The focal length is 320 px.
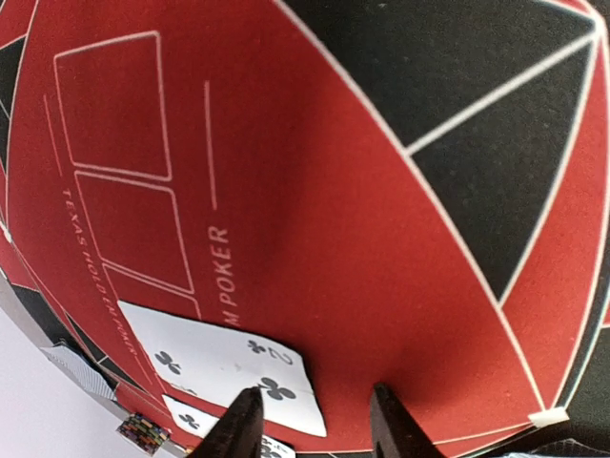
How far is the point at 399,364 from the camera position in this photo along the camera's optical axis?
0.264ft

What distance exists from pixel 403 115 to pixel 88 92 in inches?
3.09

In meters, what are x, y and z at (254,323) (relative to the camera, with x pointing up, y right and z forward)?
(-0.025, -0.017, 0.090)

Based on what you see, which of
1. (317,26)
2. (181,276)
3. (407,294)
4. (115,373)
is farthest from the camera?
(115,373)

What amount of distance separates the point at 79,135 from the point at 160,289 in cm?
5.6

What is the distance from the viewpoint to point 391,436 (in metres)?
0.068

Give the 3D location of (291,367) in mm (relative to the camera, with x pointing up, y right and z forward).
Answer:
(-41, -7, 96)

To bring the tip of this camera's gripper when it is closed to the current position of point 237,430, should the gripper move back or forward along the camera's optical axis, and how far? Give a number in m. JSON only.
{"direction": "back", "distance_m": 0.024}

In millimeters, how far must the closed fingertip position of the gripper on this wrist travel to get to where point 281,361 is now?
18

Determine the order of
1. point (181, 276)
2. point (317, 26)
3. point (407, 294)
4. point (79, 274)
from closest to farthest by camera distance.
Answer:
point (317, 26), point (407, 294), point (181, 276), point (79, 274)

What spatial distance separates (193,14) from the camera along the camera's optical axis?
4.8cm

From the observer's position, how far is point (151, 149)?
0.223ft

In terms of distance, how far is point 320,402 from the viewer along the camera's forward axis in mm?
104

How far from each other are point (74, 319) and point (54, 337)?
109 mm

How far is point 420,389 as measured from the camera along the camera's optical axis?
8.4 cm

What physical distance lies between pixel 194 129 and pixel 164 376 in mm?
133

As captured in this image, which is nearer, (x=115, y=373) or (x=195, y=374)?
(x=195, y=374)

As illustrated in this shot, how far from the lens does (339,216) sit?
0.204ft

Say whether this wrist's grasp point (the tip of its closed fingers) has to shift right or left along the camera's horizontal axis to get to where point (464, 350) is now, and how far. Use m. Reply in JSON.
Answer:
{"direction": "right", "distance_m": 0.037}

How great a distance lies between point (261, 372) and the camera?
10.4 cm

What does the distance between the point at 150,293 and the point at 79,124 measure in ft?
0.199

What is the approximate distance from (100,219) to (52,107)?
41 mm

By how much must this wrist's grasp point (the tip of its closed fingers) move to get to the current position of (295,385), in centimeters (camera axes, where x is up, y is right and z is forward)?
(0.3, -0.7, 0.8)

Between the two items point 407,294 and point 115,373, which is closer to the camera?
point 407,294

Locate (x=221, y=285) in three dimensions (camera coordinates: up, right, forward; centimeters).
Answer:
(-1.3, -2.5, 8.5)

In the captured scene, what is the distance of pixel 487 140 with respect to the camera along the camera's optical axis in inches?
1.80

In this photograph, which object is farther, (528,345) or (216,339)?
(216,339)
